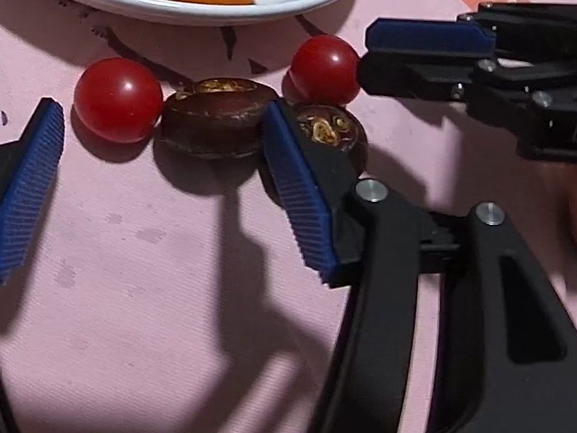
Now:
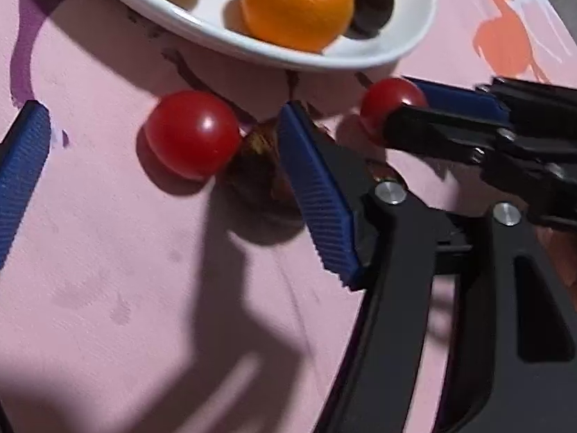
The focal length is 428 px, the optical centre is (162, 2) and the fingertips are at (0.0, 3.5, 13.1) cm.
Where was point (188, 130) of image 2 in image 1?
[109, 95]
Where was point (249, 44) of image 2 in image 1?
[174, 7]
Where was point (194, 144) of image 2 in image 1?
[115, 107]
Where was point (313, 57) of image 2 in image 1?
[240, 9]
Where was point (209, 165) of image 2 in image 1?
[133, 126]
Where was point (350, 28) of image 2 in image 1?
out of view
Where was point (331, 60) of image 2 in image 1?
[260, 8]
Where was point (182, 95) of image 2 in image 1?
[102, 63]
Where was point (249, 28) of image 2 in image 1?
out of view
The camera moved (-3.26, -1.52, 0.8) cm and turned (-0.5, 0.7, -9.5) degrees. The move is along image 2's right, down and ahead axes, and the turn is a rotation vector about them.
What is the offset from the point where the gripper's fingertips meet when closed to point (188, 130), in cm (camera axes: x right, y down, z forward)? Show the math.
Same point in image 1: (109, 95)
Lens distortion: small
Corrected for the turn = (109, 95) rotated by (0.5, -0.7, 9.5) degrees = (89, 81)
Shift in x = 89 - 188 = -99 px
Pixels from centre = 89 - 162 = -73 px
Depth = (focal length * move right - pixels from centre * move ahead) / shift = (428 * (-3.26) - (-73) * 0.8) / (-99) = (-1395.28 - (-58.4)) / (-99) = -1336.88 / (-99) = 13.5 cm
Right of the camera ~ 0.9 cm
Down from the camera ~ 4.2 cm
Offset = (right, down, depth) - fingertips = (0.9, 4.2, 13.5) - (0.0, 3.5, 13.1) = (0.9, 0.7, 0.4) cm
Is that point where the fingertips would close? yes
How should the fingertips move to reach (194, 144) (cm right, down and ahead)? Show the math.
Same point in image 1: (115, 107)
Lens distortion: small
Corrected for the turn = (115, 107) rotated by (0.5, -0.7, 9.5) degrees = (93, 94)
Shift in x = 93 - 194 = -101 px
Pixels from centre = 93 - 162 = -69 px
Depth = (focal length * move right - pixels from centre * move ahead) / shift = (428 * (-3.26) - (-69) * 0.8) / (-101) = (-1395.28 - (-55.2)) / (-101) = -1340.08 / (-101) = 13.3 cm
Right of the camera ~ 1.0 cm
Down from the camera ~ 4.6 cm
Offset = (right, down, depth) - fingertips = (1.0, 4.6, 13.3) - (0.0, 3.5, 13.1) = (1.0, 1.1, 0.2) cm
Is that point where the fingertips would close? maybe
